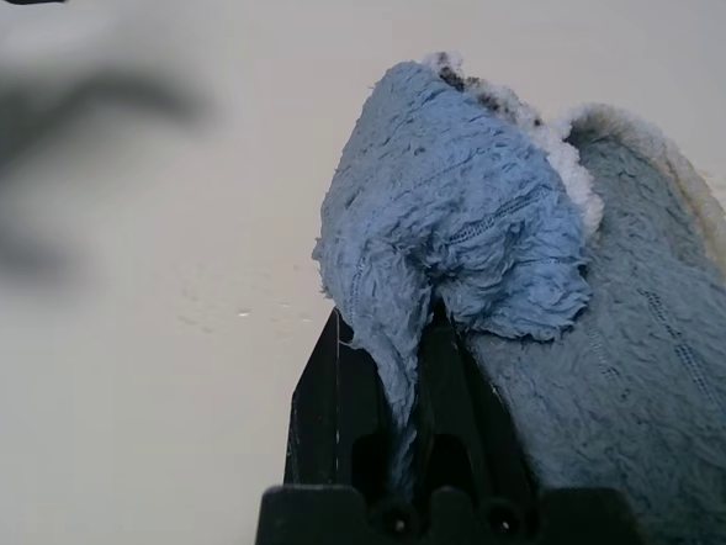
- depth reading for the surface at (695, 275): 10.5 cm
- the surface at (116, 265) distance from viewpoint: 15.9 cm
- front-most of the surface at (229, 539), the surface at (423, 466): the surface at (423, 466)
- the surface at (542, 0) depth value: 17.7 cm
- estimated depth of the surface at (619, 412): 9.2 cm
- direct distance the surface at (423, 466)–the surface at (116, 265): 12.5 cm
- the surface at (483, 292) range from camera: 10.3 cm
